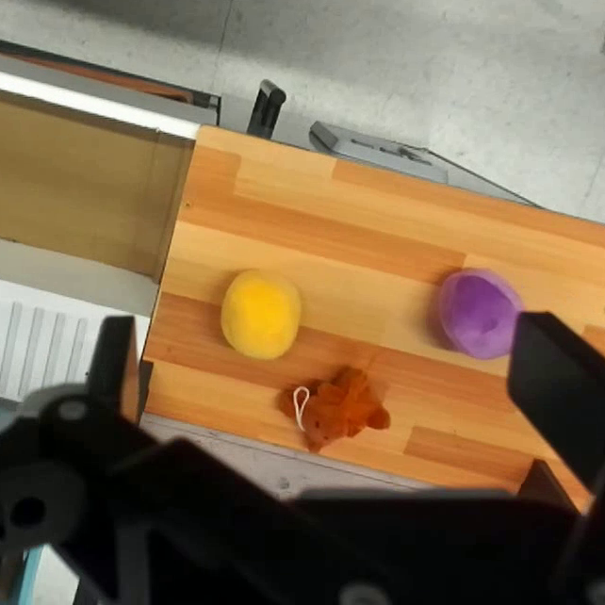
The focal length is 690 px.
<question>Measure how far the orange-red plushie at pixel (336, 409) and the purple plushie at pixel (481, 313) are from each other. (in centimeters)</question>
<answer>Around 13.1 cm.</answer>
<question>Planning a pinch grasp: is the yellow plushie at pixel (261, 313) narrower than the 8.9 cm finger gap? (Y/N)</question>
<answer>Y</answer>
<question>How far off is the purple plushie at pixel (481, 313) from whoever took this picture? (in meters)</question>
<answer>Its depth is about 0.490 m.</answer>
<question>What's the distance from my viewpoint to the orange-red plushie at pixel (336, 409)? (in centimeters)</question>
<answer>The camera is 54.0 cm from the orange-red plushie at pixel (336, 409).</answer>
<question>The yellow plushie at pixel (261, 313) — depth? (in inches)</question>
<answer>Looks like 20.1 in.</answer>
